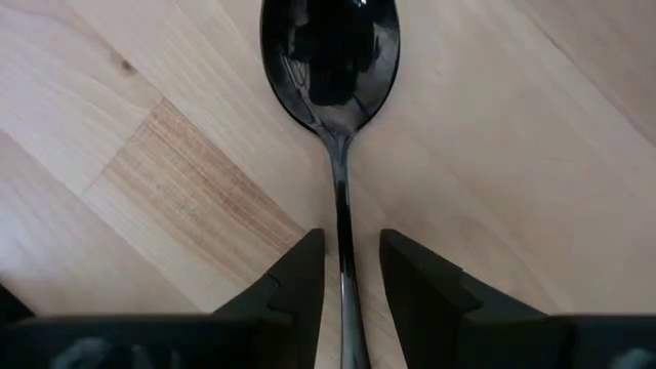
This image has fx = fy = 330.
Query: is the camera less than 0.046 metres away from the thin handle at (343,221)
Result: No.
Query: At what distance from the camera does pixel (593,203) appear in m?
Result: 0.104 metres.
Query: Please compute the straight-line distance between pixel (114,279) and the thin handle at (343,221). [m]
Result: 0.083 metres.
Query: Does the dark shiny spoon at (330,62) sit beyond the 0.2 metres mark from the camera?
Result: No.
